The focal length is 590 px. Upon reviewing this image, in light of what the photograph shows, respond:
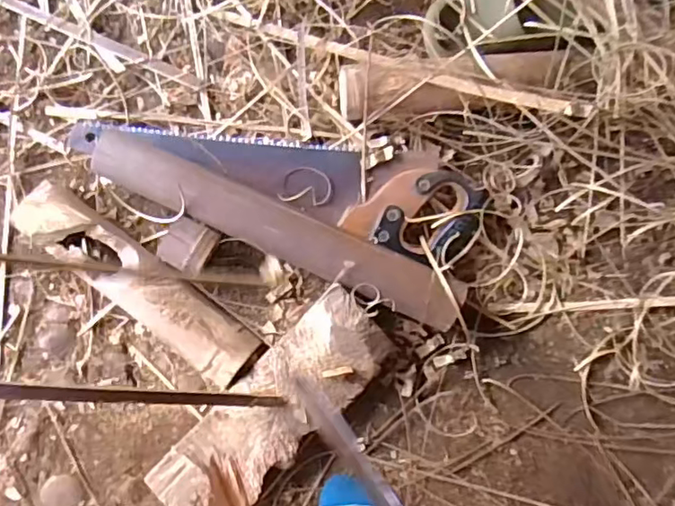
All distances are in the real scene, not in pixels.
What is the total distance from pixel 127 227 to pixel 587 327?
22.19 inches

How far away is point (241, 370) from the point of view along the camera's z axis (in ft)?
2.17

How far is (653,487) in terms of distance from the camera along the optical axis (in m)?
0.69

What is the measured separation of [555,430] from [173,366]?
1.451ft

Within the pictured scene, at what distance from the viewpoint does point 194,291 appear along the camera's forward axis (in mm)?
679

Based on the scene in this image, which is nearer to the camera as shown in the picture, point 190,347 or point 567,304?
point 190,347

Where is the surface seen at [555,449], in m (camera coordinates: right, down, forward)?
(0.245, 0.221, 0.689)

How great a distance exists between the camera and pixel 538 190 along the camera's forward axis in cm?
74.3

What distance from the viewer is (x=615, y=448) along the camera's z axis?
0.69 m

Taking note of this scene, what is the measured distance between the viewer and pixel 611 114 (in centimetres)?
67.4

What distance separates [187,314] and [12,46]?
421 mm

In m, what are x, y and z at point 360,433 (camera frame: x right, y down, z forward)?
(0.025, 0.207, 0.683)

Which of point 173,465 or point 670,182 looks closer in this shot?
point 173,465

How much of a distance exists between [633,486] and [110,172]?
0.69 m

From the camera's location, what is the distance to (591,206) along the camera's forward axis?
0.71 m

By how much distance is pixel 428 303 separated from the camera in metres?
0.65

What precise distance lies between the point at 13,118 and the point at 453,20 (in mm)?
564

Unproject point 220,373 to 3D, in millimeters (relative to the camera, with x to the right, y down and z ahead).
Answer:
(-129, 132, 641)

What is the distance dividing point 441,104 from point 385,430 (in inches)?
15.26

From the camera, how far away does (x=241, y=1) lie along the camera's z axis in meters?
0.72

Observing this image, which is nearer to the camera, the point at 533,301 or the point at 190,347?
the point at 190,347
